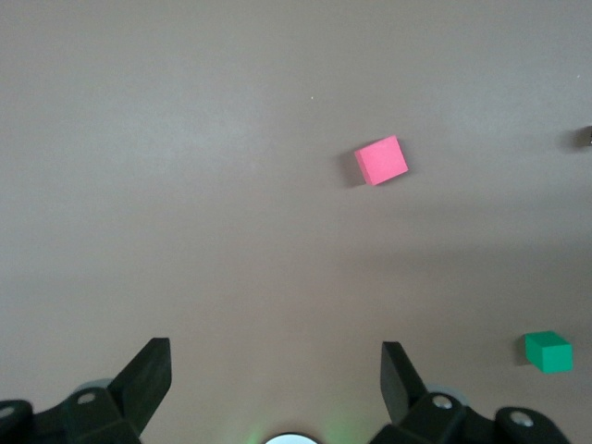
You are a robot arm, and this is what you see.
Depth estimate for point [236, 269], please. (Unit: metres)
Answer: 0.652 metres
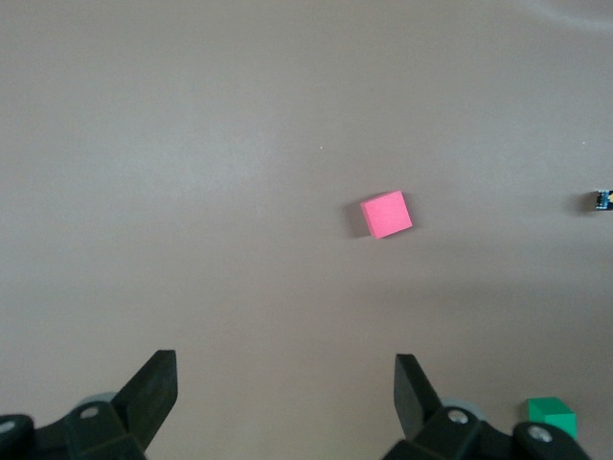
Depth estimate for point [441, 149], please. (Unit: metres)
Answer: 0.619 metres
